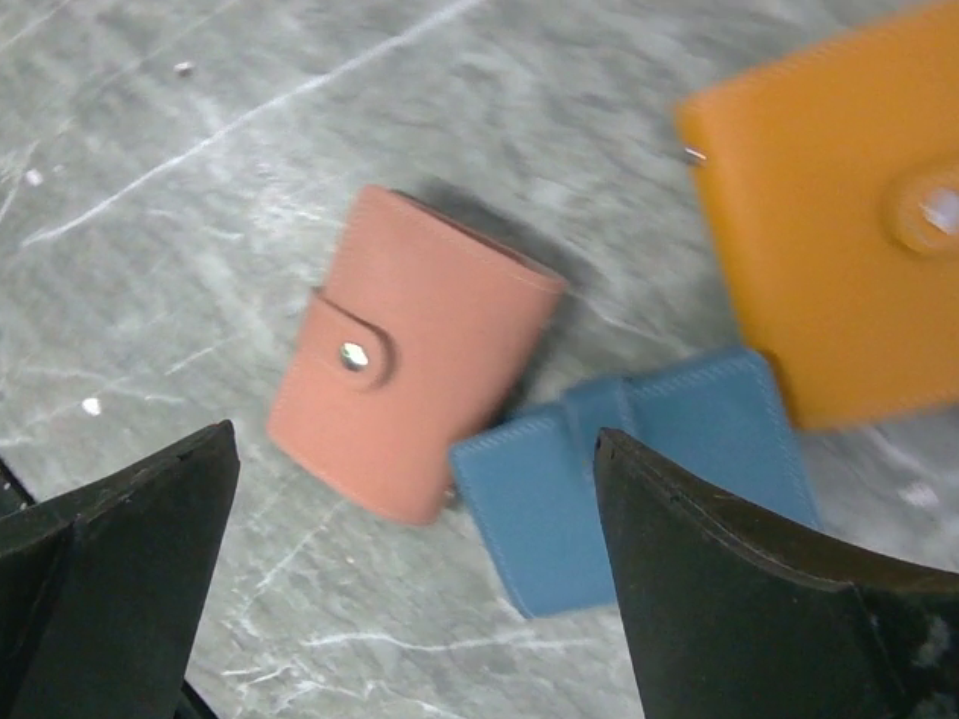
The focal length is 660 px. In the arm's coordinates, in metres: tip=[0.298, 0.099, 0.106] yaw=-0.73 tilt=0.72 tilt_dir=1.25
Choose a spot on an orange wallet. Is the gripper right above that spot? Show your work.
Orange wallet: pixel (430, 309)
Going straight down, the gripper lands at: (494, 369)
Offset right in the picture: about -0.021 m
Offset up in the picture: about 0.020 m
Picture right, in the arm's axes = (cos(yaw), sin(yaw)) = (cos(-0.73), sin(-0.73)) = (0.745, -0.667)
Picture up, in the arm's axes = (-sin(yaw), cos(yaw)) = (0.667, 0.745)
Move = offset right * picture right + offset up * picture up = -0.021 * (0.745, -0.667) + 0.020 * (0.667, 0.745) = (-0.002, 0.029) m
New position = tip + move = (0.298, 0.099) + (-0.002, 0.029) = (0.296, 0.128) m
Length of the move = sqrt((-0.002)^2 + 0.029^2) = 0.029 m
Lined up (within 0.02 m)? 0.029 >= 0.02, so no
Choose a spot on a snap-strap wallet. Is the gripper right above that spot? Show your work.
Snap-strap wallet: pixel (699, 409)
Going straight down, the gripper lands at: (494, 369)
Offset right in the picture: about 0.064 m
Offset up in the picture: about -0.007 m
Picture right, in the arm's axes = (cos(yaw), sin(yaw)) = (cos(-0.73), sin(-0.73)) = (0.745, -0.667)
Picture up, in the arm's axes = (-sin(yaw), cos(yaw)) = (0.667, 0.745)
Move = offset right * picture right + offset up * picture up = 0.064 * (0.745, -0.667) + (-0.007) * (0.667, 0.745) = (0.043, -0.048) m
New position = tip + move = (0.298, 0.099) + (0.043, -0.048) = (0.341, 0.051) m
Length of the move = sqrt(0.043^2 + (-0.048)^2) = 0.064 m
Lined up (within 0.02 m)? 0.064 >= 0.02, so no
